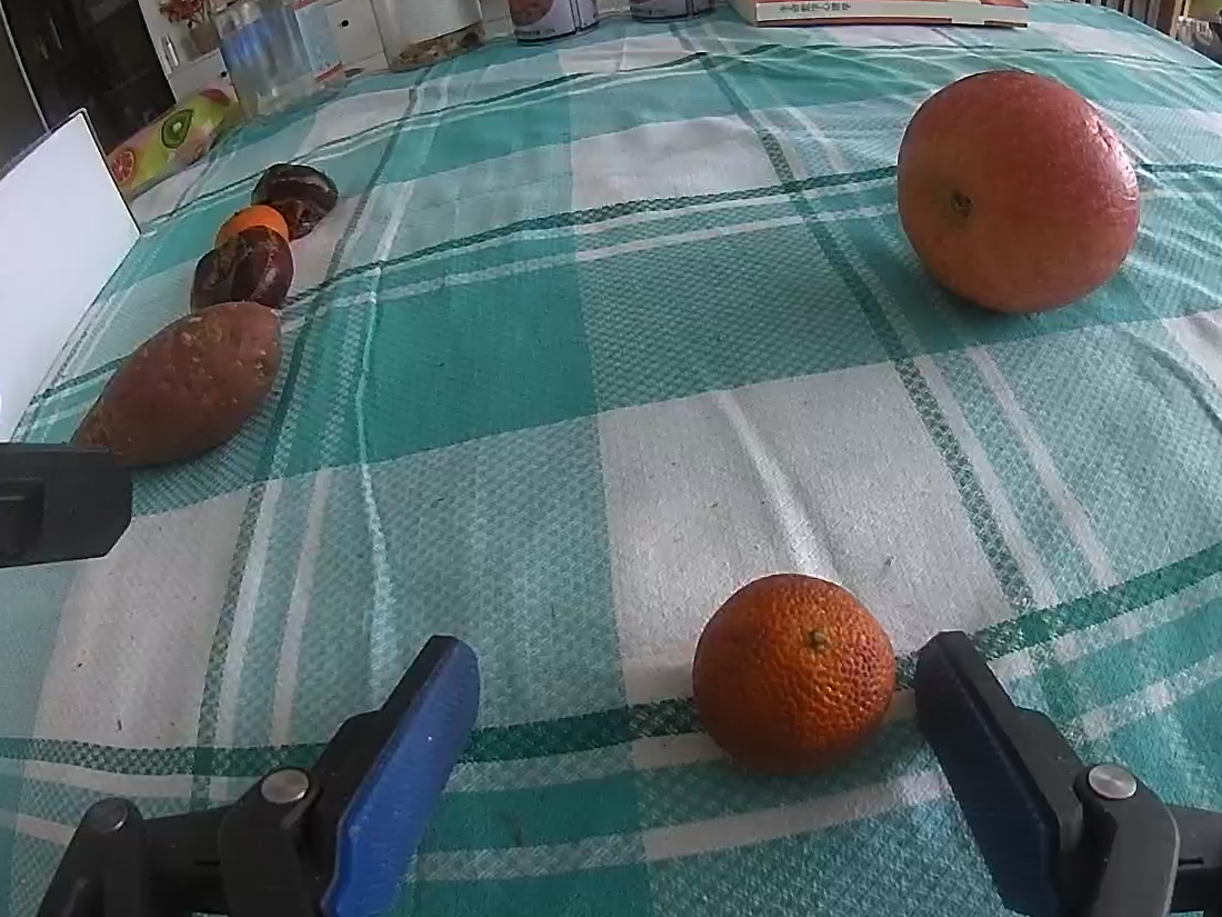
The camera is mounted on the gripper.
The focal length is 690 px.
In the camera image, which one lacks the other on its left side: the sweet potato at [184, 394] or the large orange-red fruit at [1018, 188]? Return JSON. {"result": "the sweet potato"}
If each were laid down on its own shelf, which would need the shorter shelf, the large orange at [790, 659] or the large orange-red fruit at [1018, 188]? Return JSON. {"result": "the large orange"}
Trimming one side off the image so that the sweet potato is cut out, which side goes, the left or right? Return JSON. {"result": "left"}
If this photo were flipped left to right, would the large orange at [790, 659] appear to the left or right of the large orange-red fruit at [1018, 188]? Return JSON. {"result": "right"}
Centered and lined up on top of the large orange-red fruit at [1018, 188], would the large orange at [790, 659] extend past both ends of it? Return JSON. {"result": "no"}
